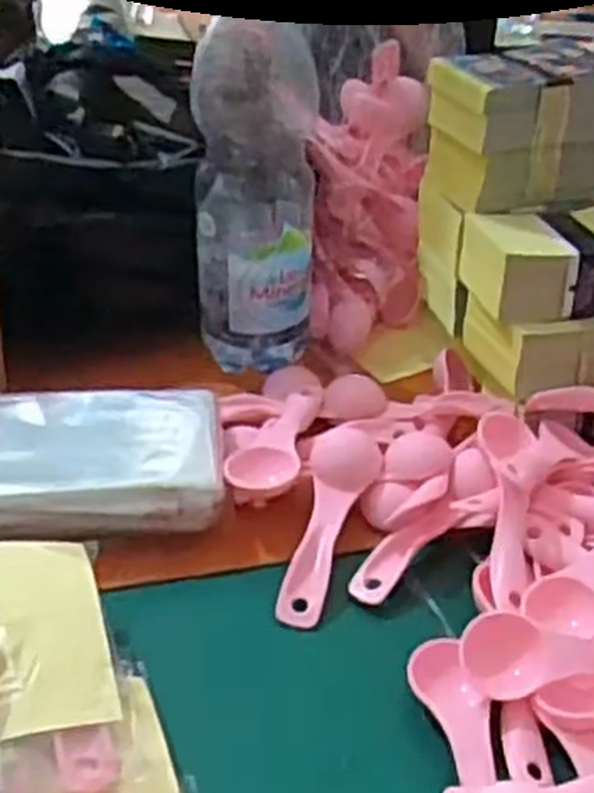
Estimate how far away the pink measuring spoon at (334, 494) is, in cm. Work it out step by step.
Edges: (358, 427), (278, 621)
Physical size across the line of sight ≈ 10.3 cm
Size in pixels = √((358 - 278)² + (621 - 427)²) = 210 px
Focal length ≈ 1000 px
Distance = focal length · physical size / size in pixels = 1000 · 10.3 / 210 = 49.0 cm
